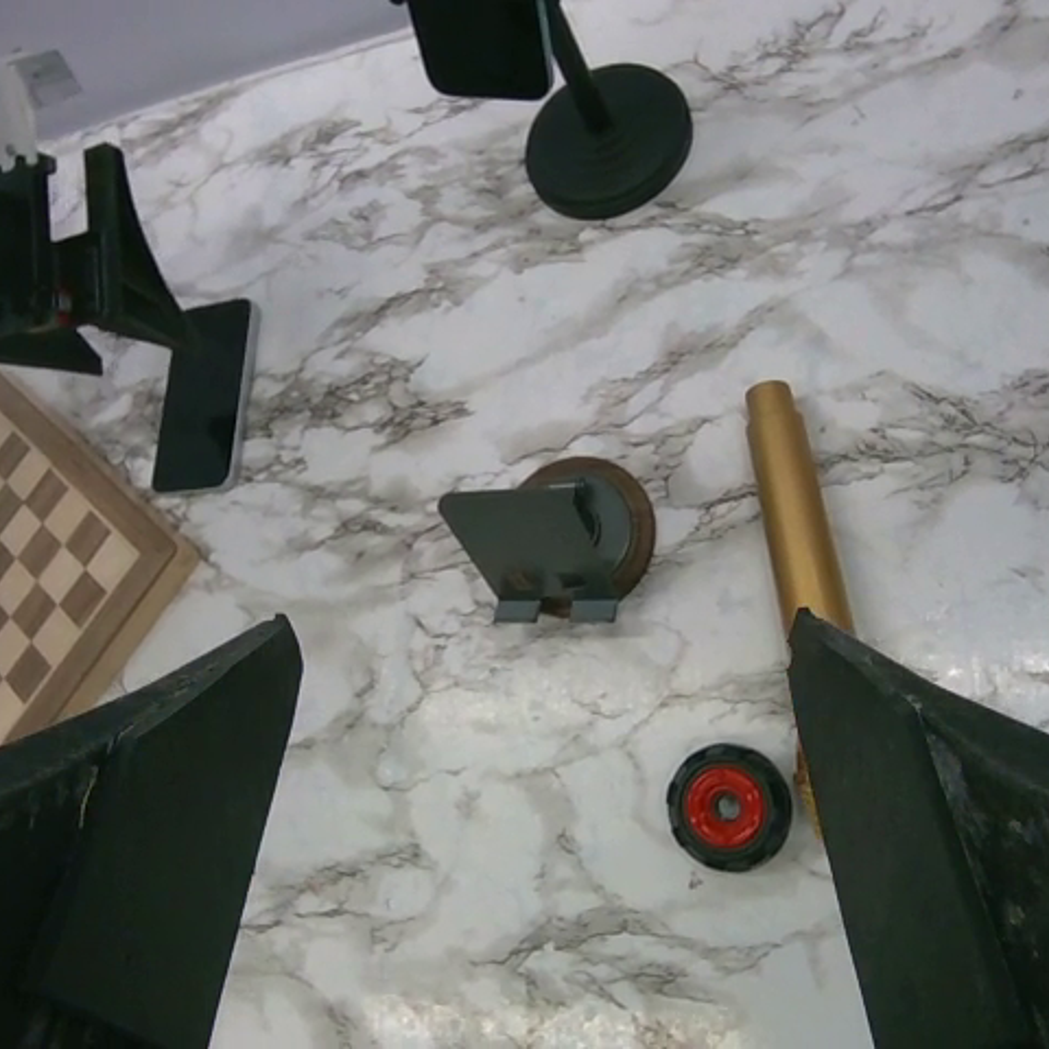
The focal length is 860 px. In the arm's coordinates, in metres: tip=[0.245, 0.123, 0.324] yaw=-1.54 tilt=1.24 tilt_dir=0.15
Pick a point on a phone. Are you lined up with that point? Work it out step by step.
Phone: at (486, 49)
Going straight down, the gripper lands at: (766, 762)
Error right in the picture: about -0.093 m
Error up in the picture: about 0.340 m
Picture right, in the arm's axes = (cos(yaw), sin(yaw)) = (cos(-1.54), sin(-1.54)) = (0.031, -1.000)
Picture up, in the arm's axes = (-sin(yaw), cos(yaw)) = (1.000, 0.031)
Move = error right * picture right + error up * picture up = -0.093 * (0.031, -1.000) + 0.340 * (1.000, 0.031) = (0.337, 0.104) m
New position = tip + move = (0.245, 0.123) + (0.337, 0.104) = (0.582, 0.227) m
Distance to move = sqrt(0.337^2 + 0.104^2) = 0.353 m
Lined up (within 0.02 m)? 0.353 >= 0.02, so no
